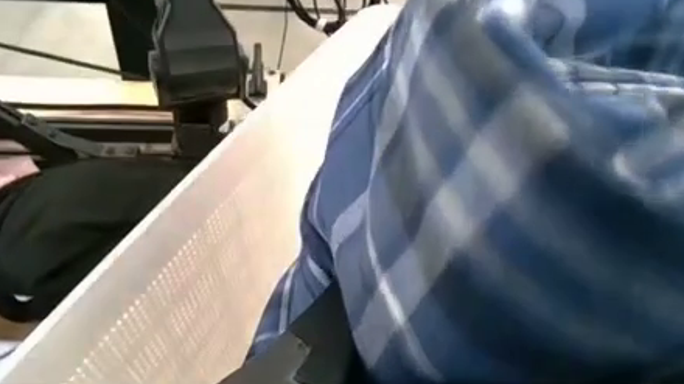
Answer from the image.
Tell me whether the black garment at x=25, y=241 sits left of the fingers.
A) No
B) Yes
B
From where this photo was taken, how far away is the black garment?
A) 6.6 centimeters
B) 14.5 centimeters
C) 31.9 centimeters
D) 70.1 centimeters
C
